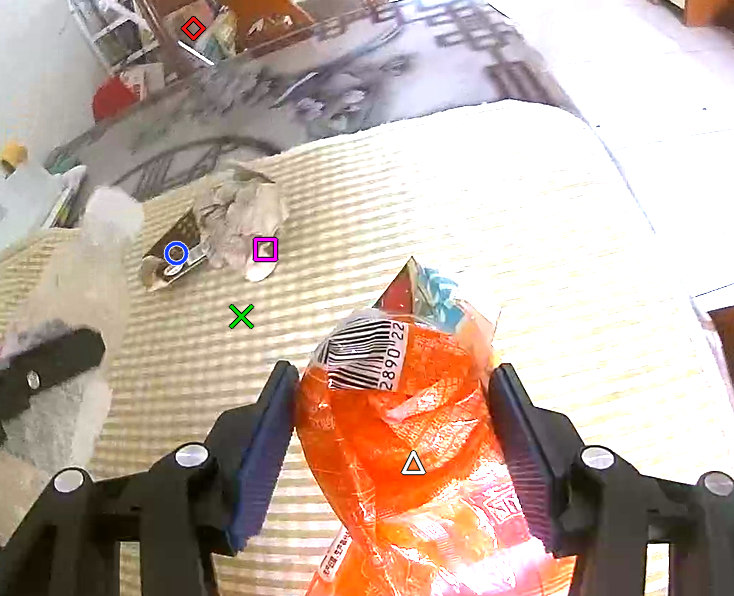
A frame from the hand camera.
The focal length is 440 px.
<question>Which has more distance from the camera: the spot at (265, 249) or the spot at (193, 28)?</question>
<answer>The spot at (193, 28).</answer>
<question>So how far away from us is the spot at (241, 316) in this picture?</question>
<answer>306 mm.</answer>
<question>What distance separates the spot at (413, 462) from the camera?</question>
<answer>104 mm.</answer>
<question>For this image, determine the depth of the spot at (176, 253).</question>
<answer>340 mm.</answer>
